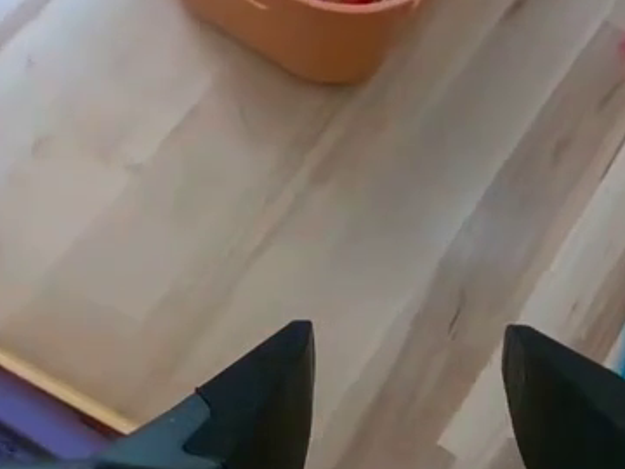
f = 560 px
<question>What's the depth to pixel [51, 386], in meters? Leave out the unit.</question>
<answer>0.212</answer>
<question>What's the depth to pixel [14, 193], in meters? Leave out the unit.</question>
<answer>0.262</answer>
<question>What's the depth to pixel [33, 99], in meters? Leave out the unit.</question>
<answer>0.273</answer>
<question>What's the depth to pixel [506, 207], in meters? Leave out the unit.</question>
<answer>0.259</answer>
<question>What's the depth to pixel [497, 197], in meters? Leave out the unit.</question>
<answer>0.260</answer>
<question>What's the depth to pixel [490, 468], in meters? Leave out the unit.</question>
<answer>0.230</answer>
